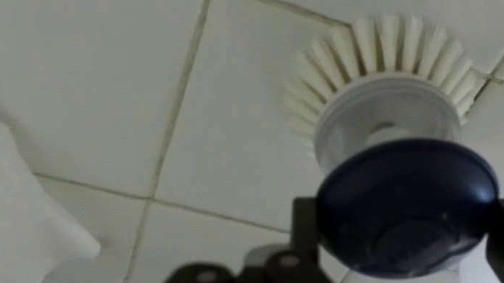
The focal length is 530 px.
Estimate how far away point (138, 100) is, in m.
0.210
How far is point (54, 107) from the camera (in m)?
0.210
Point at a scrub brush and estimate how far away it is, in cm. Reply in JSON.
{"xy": [392, 47], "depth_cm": 18.9}
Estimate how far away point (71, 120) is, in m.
0.215
